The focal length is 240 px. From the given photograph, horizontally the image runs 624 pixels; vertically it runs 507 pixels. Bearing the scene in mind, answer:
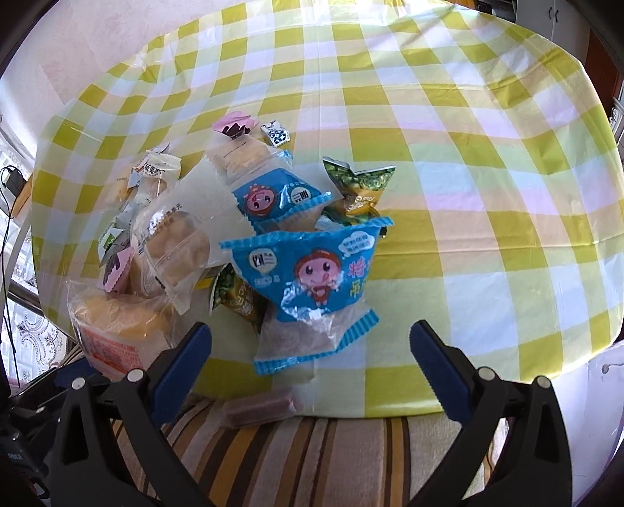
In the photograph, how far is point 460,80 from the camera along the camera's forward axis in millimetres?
229

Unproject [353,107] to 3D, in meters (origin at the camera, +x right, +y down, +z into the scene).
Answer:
(0.050, -0.179, 0.246)

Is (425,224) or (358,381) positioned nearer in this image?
(358,381)

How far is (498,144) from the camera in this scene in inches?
7.47

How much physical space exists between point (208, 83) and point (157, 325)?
44.8cm

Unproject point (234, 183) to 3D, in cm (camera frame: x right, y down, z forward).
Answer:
(-5.3, -5.1, 15.5)

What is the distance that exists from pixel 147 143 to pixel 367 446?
0.478m

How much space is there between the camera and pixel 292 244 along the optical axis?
10.0 cm

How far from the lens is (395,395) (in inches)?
4.68

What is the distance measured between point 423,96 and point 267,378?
0.350 m

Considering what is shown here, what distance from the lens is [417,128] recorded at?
21.5 cm

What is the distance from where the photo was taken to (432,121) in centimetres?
21.8

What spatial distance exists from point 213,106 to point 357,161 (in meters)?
0.276

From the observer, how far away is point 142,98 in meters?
0.326

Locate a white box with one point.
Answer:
[604,409]

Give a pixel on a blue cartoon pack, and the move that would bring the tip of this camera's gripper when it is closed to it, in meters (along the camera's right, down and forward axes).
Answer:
(312,281), offset (-0.001, -0.026, -0.026)

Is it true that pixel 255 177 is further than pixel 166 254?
Yes

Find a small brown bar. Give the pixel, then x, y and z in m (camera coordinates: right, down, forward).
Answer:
(257,409), at (-0.031, 0.087, 0.115)

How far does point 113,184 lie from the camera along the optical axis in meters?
0.240
